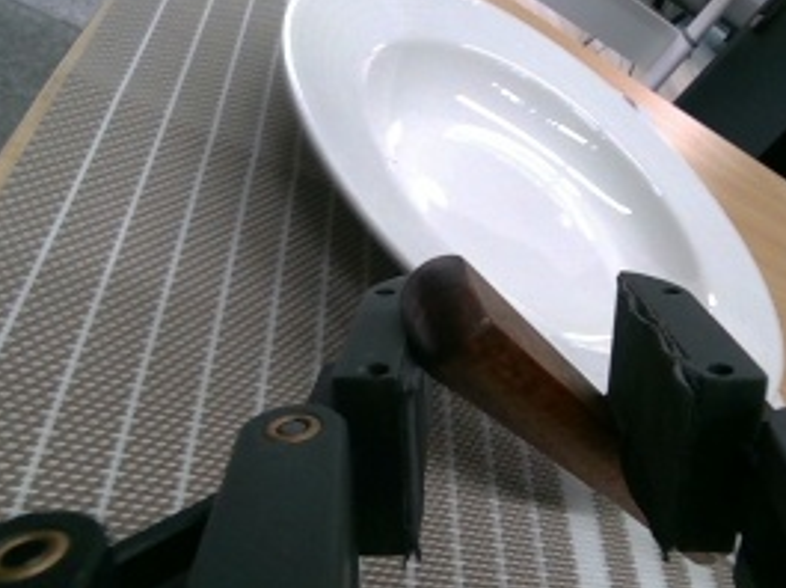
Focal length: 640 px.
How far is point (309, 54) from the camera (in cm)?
17.8
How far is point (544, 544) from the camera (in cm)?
17.0
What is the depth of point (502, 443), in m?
0.184
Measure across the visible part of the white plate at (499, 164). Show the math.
Actual span ≈ 20.1 cm
Edge pixels: (285, 32), (782, 344)
Apparent span = √((782 − 285)² + (344 − 32)²) = 587 px
